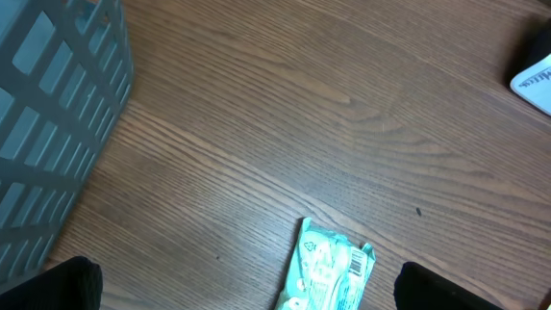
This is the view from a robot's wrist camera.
<question>What is the lateral distance, with direction, from the gripper tips to the small teal packet, in metres? Round it.</question>
<answer>right by 0.08 m</answer>
<question>Which way is the grey basket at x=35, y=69 from the gripper, left or right?</question>
<answer>left</answer>
<question>if the hand moves 0.07 m straight ahead, does it still fall short of the small teal packet
Return a boolean.</question>
<answer>true</answer>
<question>Am I supposed to move up or down in my camera frame to point at the grey basket?</question>
<answer>up</answer>
<question>how much further does the gripper need to advance to be level with the grey basket
(Unit: metres) Round it.</question>
<answer>0.08 m</answer>
